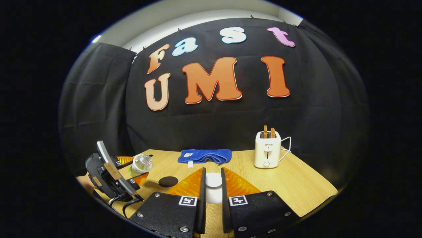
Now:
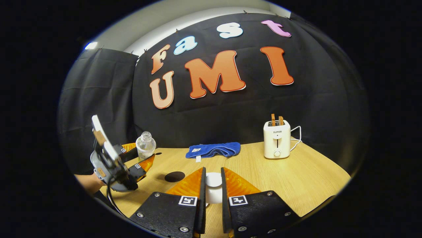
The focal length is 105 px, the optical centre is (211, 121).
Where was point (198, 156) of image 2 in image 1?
[190, 162]
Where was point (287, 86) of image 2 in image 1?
[283, 98]
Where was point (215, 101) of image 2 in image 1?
[210, 109]
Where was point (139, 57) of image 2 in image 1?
[136, 54]
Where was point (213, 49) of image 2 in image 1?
[213, 54]
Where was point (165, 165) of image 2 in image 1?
[157, 169]
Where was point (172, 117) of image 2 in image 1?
[165, 120]
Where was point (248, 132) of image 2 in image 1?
[240, 140]
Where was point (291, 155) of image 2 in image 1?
[280, 165]
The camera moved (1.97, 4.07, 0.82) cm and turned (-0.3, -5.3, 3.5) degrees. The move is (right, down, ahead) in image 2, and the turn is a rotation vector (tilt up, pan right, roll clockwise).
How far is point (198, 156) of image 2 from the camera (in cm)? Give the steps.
In image 1: (190, 162)
Lens distortion: too large to triangulate
Depth ≈ 53.4 cm
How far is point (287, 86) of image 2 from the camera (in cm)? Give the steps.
In image 1: (283, 98)
Lens distortion: too large to triangulate
Depth ≈ 40.9 cm
